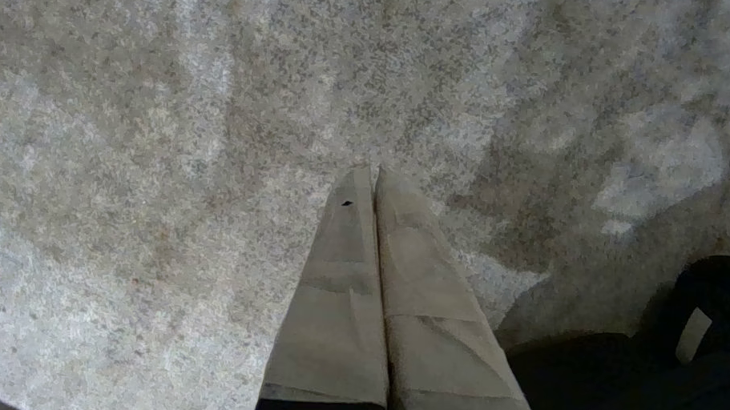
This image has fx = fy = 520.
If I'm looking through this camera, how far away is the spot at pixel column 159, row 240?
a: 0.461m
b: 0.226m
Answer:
a
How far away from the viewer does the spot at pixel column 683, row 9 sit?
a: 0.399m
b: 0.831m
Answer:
a
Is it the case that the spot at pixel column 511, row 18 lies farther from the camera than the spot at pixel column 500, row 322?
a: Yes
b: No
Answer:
b
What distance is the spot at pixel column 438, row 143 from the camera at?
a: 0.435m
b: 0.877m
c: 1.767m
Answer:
a
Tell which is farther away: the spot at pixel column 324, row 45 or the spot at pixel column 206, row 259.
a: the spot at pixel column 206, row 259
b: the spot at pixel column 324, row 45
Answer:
a
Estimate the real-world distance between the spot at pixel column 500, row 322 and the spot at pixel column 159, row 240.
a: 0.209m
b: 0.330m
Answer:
b
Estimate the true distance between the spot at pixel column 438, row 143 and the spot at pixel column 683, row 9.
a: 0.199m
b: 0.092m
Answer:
a
